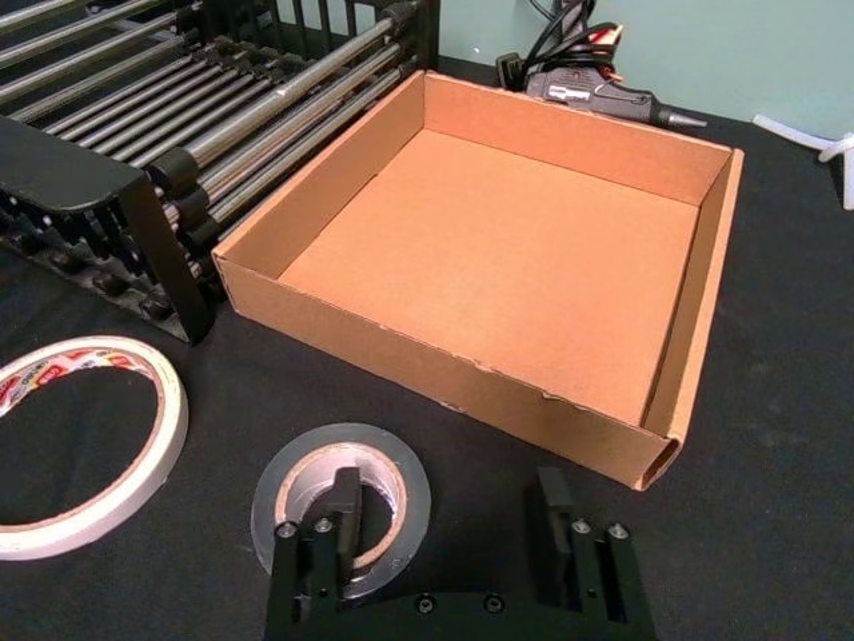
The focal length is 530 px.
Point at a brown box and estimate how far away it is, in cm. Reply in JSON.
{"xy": [509, 254], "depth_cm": 28.4}
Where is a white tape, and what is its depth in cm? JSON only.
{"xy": [48, 537], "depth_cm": 17.8}
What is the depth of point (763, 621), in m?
0.172
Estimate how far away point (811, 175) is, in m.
0.337
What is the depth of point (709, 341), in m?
0.249
